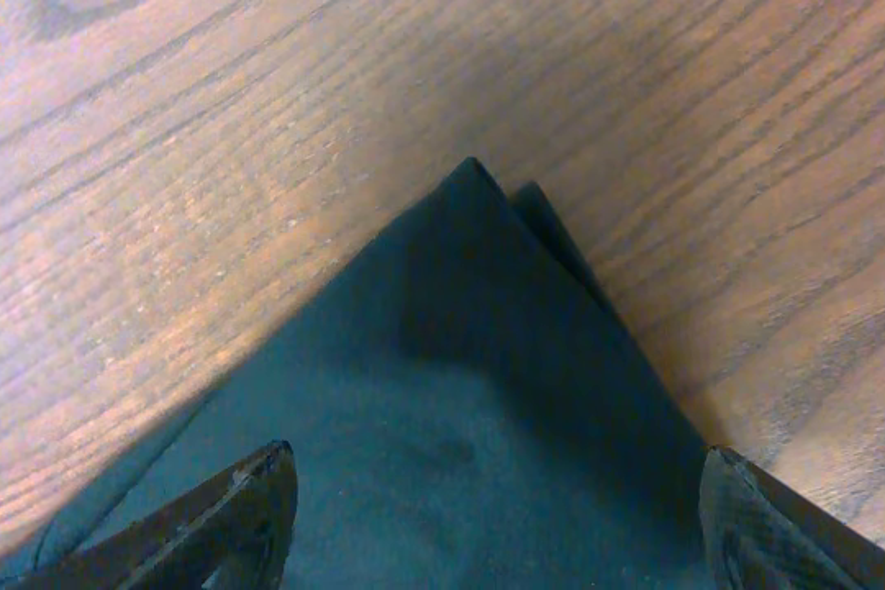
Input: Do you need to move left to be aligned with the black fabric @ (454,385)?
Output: Yes.
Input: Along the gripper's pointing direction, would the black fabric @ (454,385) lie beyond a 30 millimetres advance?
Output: Yes.
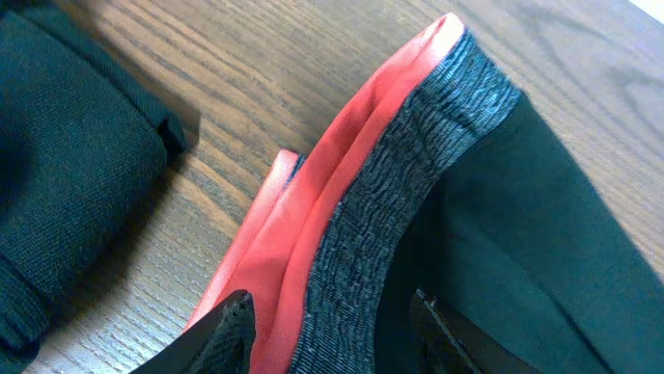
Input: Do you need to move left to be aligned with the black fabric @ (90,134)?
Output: Yes.
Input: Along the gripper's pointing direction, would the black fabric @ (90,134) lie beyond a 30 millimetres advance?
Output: Yes.
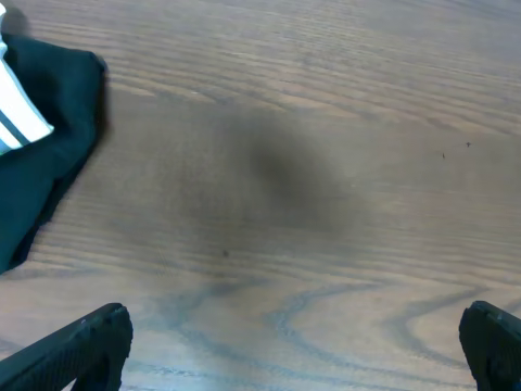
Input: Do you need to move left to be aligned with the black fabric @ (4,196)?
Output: Yes.
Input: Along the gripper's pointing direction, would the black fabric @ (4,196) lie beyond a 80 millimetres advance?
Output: Yes.
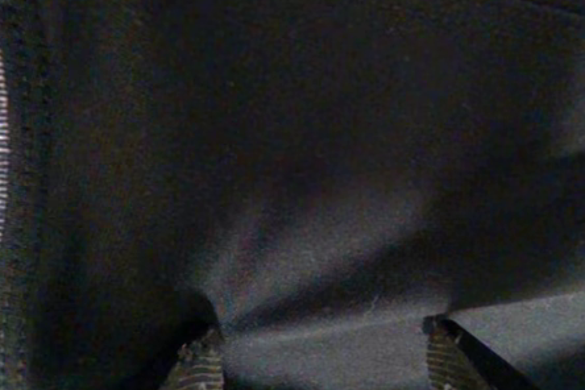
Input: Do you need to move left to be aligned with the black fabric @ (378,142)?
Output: No.
